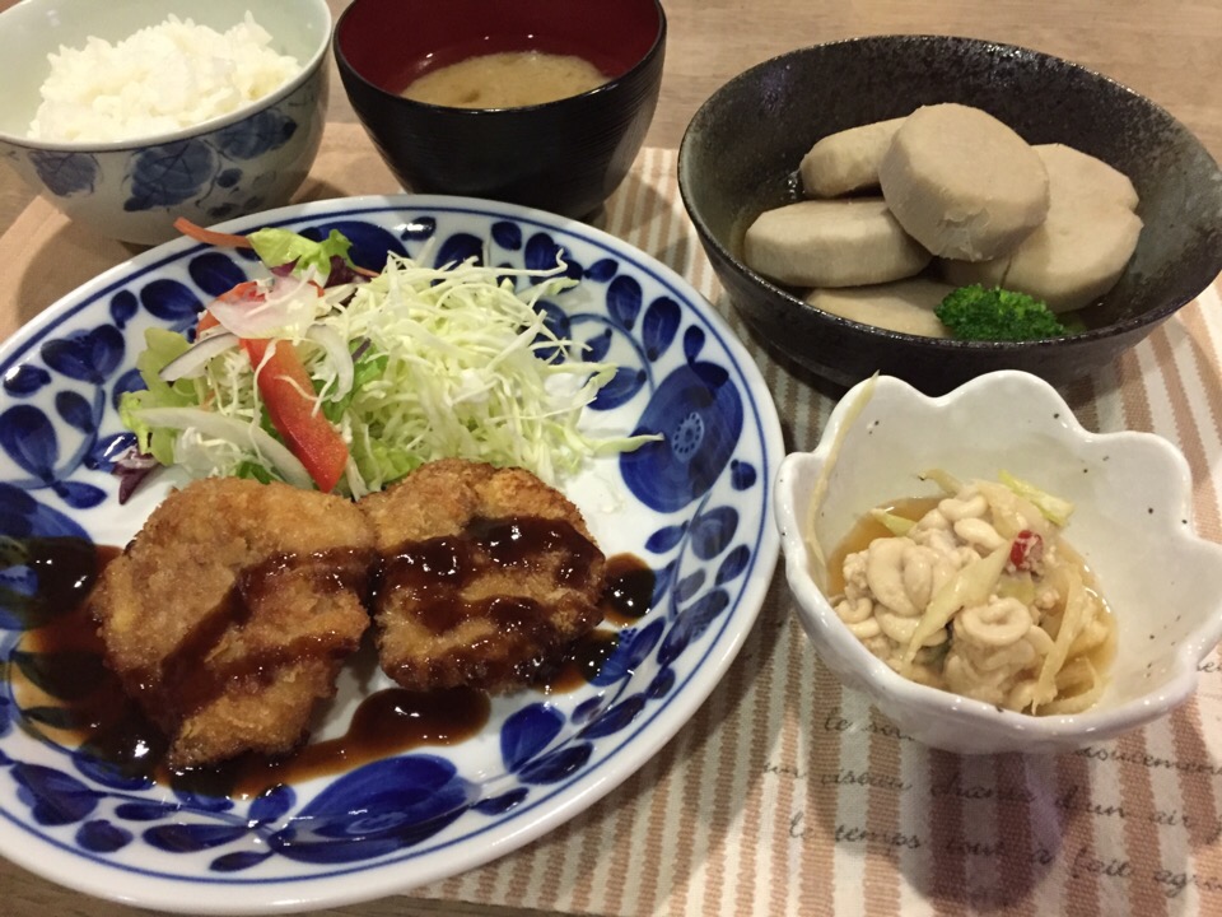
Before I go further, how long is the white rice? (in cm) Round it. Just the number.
10
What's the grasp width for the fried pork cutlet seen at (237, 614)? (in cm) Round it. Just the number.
9
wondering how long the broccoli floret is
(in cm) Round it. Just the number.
4
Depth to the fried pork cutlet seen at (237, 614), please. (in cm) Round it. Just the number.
33
